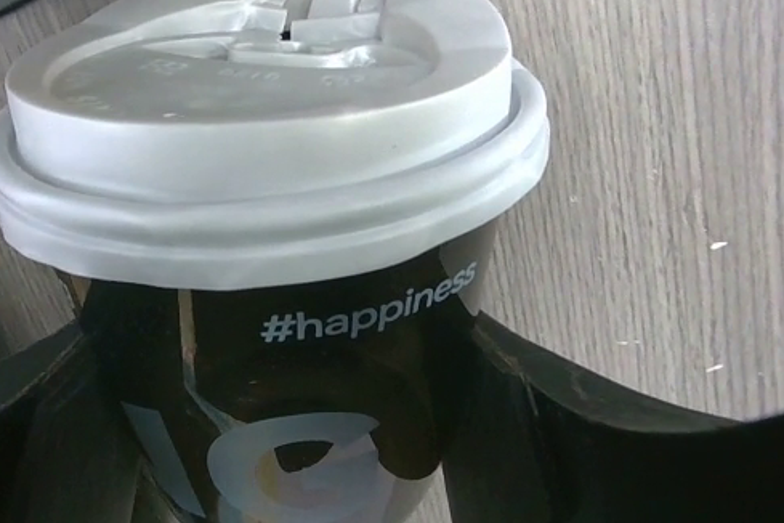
the white lid at pixel (177, 146) left-right relation to gripper: left
measured fingertip distance to the cup at pixel (276, 162): 0.084 meters
